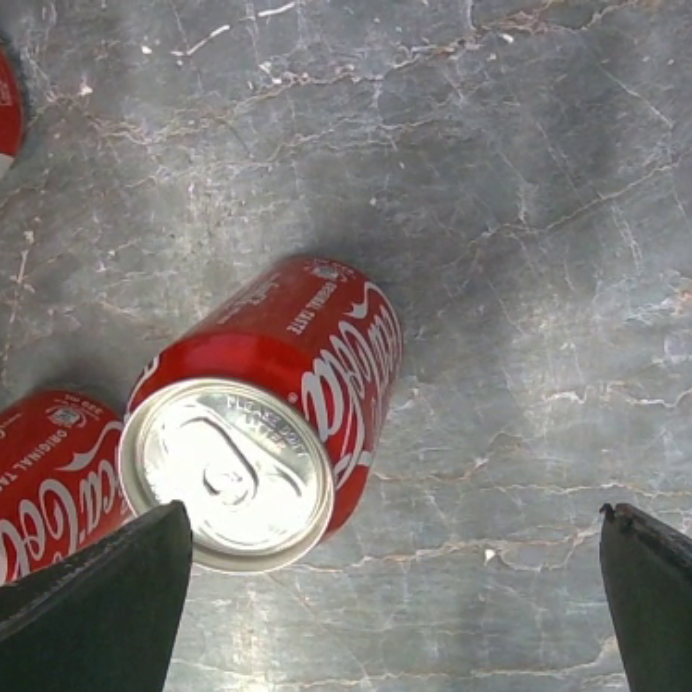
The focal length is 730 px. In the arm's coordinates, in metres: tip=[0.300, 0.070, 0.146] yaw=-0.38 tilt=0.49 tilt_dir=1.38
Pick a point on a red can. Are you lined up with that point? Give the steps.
Red can: at (21, 494)
Spot straight below the gripper: (431, 348)
Gap right in the image: about -0.128 m
Gap up in the image: about -0.031 m
Image right, in the arm's axes = (cos(yaw), sin(yaw)) = (cos(-0.38), sin(-0.38)) = (0.929, -0.371)
Image up, in the arm's axes = (-sin(yaw), cos(yaw)) = (0.371, 0.929)
Move = gap right * image right + gap up * image up = -0.128 * (0.929, -0.371) + (-0.031) * (0.371, 0.929) = (-0.130, 0.019) m
New position = tip + move = (0.300, 0.070) + (-0.130, 0.019) = (0.170, 0.089) m
Distance to move = sqrt((-0.130)^2 + 0.019^2) = 0.131 m
Lined up (within 0.02 m)? 0.131 >= 0.02, so no
